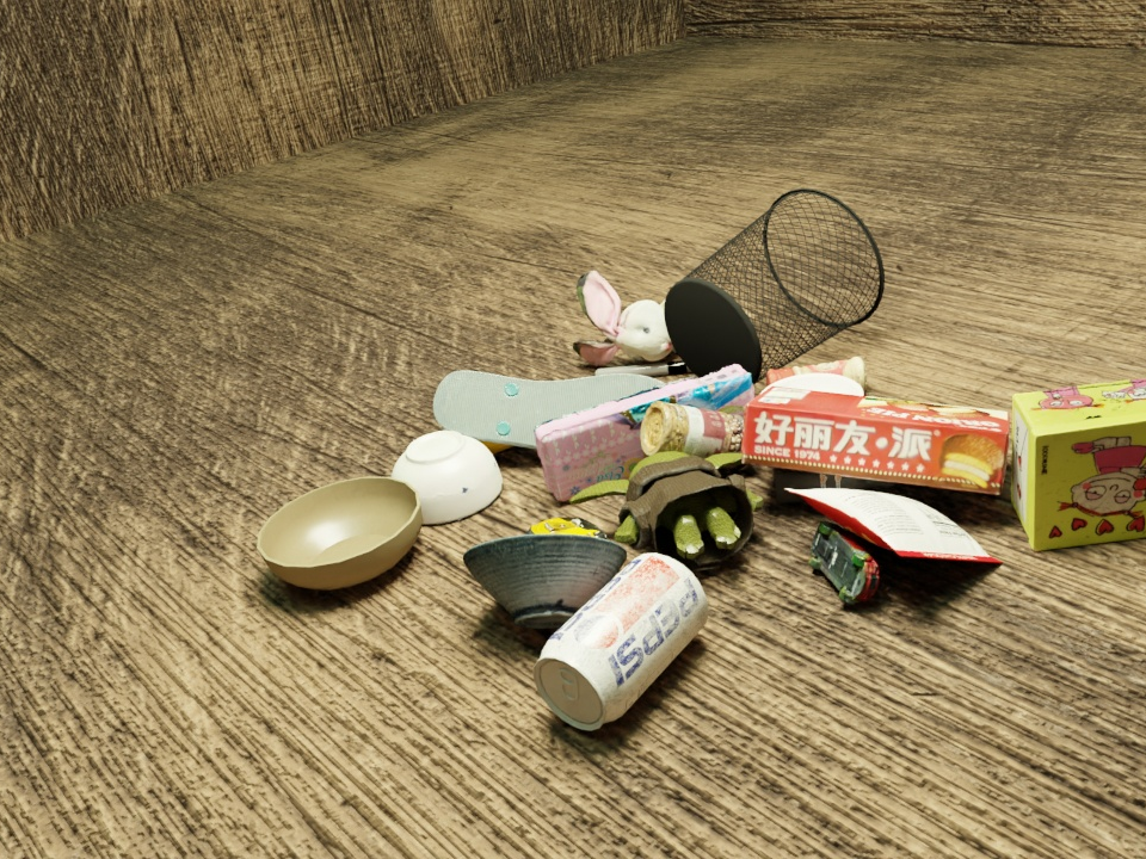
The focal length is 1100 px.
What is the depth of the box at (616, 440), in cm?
112.4
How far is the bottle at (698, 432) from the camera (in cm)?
108.4
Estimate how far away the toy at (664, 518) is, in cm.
99.2
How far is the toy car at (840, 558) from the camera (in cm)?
91.9
